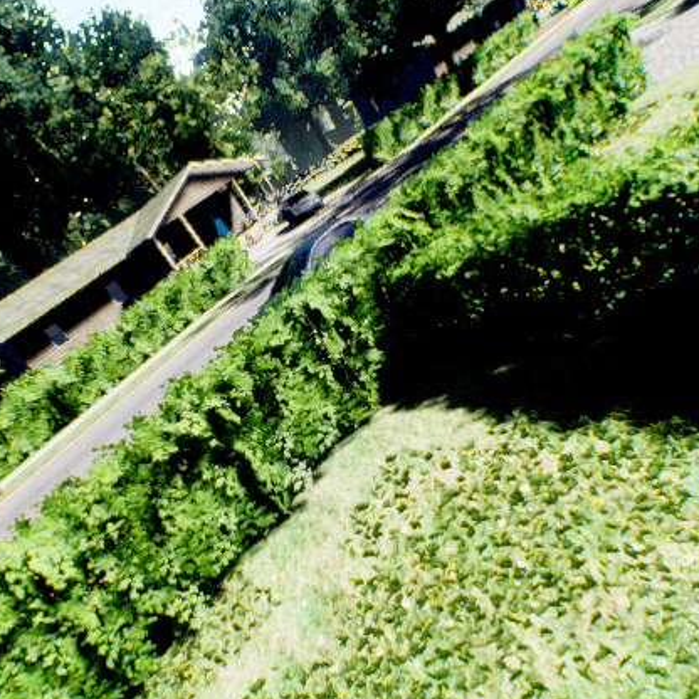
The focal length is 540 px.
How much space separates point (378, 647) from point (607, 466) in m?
2.44

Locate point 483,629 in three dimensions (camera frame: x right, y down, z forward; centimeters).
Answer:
(97, 208, 403)

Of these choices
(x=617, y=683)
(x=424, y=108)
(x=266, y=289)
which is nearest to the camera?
(x=617, y=683)

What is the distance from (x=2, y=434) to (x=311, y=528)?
17.9m

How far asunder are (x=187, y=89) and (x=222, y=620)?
64.7 metres

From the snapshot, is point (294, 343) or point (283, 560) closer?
point (283, 560)

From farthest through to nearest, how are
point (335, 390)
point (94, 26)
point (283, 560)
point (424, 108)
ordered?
point (94, 26) > point (424, 108) > point (335, 390) > point (283, 560)

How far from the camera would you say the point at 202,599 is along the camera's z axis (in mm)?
5688

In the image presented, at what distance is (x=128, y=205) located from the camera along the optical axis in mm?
69512

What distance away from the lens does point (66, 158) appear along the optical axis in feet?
154

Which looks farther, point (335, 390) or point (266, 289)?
point (266, 289)

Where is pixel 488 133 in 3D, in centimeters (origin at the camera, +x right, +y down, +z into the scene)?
(239, -380, 998)

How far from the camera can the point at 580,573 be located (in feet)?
13.3

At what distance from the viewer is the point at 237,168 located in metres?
37.8

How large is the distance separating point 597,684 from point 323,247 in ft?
34.8

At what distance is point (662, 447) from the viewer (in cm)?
462

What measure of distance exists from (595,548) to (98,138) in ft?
187

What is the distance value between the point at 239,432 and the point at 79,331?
3299cm

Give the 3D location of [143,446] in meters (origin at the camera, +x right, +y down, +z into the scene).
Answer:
(-2.25, 1.05, 5.60)

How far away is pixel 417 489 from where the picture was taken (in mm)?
5864

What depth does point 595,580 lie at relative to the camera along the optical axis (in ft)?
12.9

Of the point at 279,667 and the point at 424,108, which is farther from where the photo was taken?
the point at 424,108

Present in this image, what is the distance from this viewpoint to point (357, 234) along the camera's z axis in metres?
9.15
